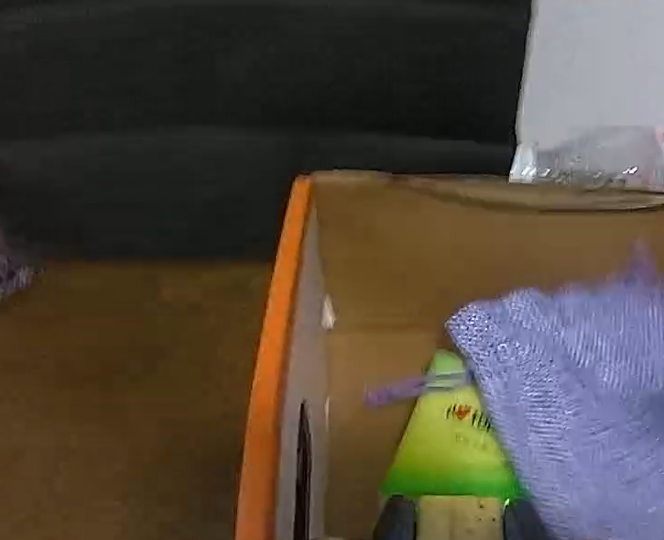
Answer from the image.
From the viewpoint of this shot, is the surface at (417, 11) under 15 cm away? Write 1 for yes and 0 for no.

0

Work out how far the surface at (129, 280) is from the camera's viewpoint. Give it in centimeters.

31

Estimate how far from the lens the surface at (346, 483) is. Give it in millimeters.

215

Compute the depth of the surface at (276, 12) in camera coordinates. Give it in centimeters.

26

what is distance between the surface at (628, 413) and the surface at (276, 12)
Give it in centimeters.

20

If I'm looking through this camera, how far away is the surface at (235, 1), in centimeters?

25

